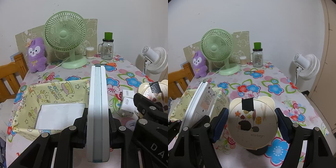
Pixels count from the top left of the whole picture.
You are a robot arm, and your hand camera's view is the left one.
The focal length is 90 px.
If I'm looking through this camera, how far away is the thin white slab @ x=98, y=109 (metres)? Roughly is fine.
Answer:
It's about 0.09 metres away.
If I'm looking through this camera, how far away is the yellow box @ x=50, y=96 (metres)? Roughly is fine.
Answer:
It's about 0.27 metres away.
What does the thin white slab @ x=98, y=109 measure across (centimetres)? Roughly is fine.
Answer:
Just about 2 centimetres.
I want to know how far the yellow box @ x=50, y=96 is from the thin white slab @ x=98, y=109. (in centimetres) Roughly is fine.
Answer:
They're about 23 centimetres apart.
